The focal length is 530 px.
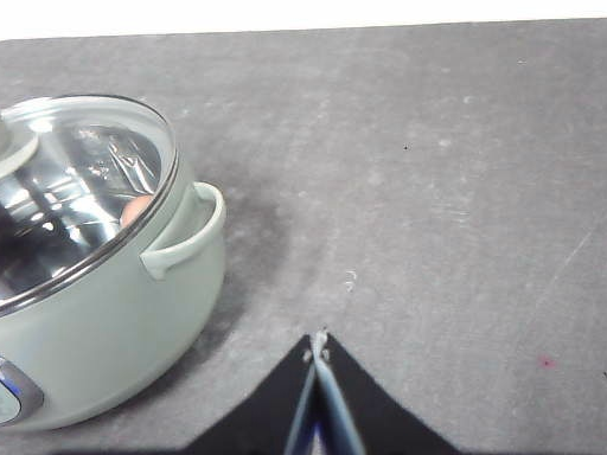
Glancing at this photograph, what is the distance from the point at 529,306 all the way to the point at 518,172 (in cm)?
15.8

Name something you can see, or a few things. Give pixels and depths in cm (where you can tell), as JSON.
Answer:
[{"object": "glass lid", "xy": [61, 216]}, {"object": "pot", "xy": [108, 331], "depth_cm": 32.8}, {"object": "brown-orange egg", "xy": [133, 210]}]

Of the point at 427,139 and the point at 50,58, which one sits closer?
the point at 427,139

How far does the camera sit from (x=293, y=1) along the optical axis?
78.4 centimetres

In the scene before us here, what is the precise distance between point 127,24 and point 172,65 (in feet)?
0.546

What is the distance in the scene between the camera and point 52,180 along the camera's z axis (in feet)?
1.451

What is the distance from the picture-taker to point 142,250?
32.9 centimetres

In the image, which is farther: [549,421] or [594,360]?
[594,360]

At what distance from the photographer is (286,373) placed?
104mm

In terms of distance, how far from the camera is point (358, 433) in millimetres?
82

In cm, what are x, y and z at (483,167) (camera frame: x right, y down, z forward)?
(17.4, -5.8, 51.5)

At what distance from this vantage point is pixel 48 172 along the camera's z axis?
1.447 ft

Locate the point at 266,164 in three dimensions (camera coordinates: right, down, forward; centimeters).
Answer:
(-4.0, -6.8, 58.0)

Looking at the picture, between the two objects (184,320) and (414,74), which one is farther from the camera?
(414,74)

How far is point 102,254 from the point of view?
12.35 inches

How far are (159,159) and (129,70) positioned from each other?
471 millimetres

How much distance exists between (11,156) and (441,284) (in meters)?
0.316

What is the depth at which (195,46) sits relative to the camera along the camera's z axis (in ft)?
2.696
